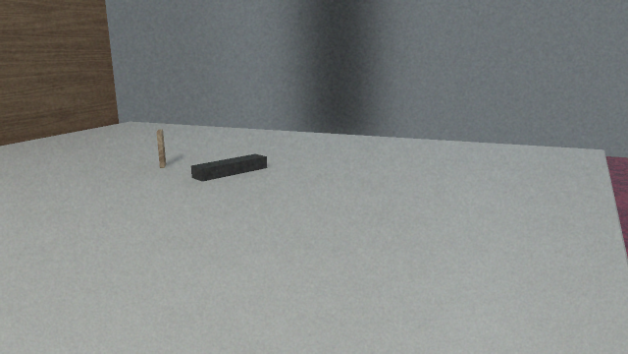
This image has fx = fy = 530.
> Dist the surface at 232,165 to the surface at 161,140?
0.139 m
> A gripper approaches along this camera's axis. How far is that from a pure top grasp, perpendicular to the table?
76 deg
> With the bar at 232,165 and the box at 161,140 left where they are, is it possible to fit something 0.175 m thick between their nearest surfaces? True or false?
False
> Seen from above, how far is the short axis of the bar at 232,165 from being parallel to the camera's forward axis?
41 deg
